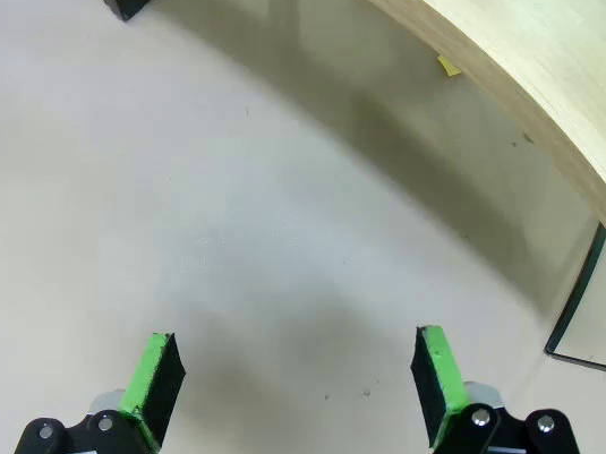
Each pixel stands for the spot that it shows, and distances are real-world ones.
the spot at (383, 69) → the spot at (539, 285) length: 0.19 m
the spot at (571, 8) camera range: 0.11 m
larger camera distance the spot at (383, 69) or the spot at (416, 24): the spot at (383, 69)
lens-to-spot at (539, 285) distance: 0.27 m
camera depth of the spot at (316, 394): 0.24 m
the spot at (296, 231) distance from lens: 0.25 m
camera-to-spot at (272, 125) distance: 0.25 m
